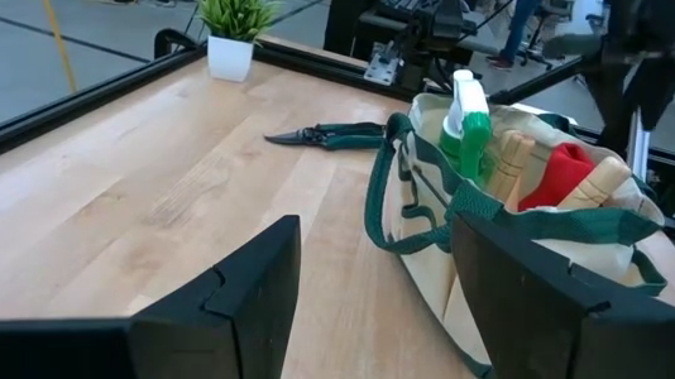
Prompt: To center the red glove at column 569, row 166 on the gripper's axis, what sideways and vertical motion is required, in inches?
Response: Aligning the claw with the red glove at column 569, row 166 in the gripper's own frame takes 6.2 in to the right and 2.0 in down.

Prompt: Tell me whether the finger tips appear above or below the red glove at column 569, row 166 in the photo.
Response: In the photo, the finger tips are below the red glove at column 569, row 166.

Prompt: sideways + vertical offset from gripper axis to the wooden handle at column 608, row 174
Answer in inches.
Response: It's 6.0 in to the right and 1.5 in down.

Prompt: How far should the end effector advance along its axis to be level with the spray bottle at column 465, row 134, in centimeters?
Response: About 12.6 cm, forward only.

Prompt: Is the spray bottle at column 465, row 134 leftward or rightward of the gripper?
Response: Right, judging by the image.

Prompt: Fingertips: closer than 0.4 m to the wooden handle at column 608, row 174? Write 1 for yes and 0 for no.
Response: 1

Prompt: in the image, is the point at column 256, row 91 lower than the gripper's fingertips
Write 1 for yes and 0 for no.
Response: 0.

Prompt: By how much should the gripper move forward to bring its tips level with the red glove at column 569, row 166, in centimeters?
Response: Close to 17.7 cm.

